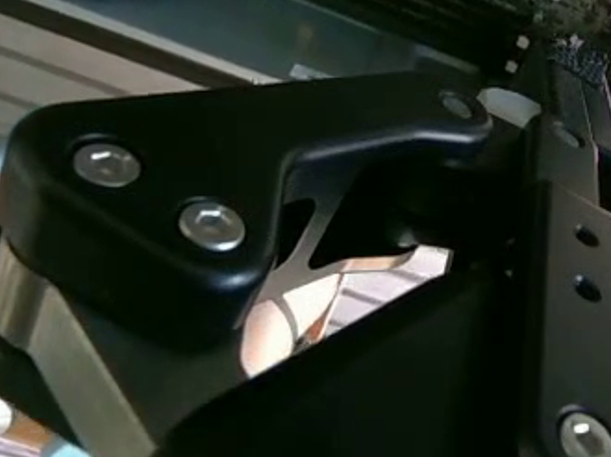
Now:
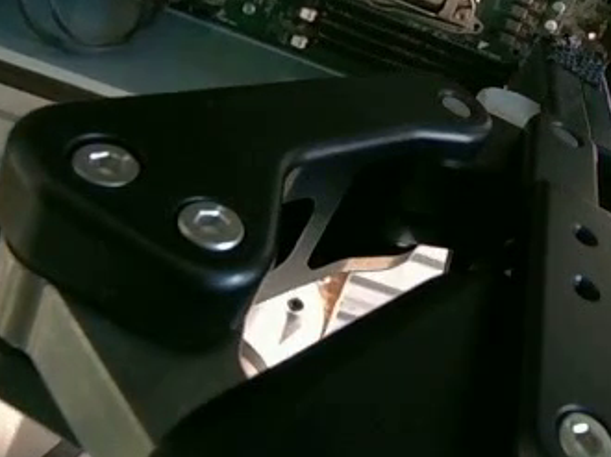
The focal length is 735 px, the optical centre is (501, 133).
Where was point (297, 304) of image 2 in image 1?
hidden
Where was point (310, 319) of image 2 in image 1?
hidden
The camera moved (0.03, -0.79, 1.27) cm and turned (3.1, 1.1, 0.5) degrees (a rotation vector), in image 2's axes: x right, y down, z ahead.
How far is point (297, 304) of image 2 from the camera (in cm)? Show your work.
Same point in image 1: hidden, so can't triangulate
Depth by eye ≈ 57.6 cm
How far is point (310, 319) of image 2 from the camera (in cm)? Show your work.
Same point in image 1: hidden, so can't triangulate
Depth by eye ≈ 58.2 cm
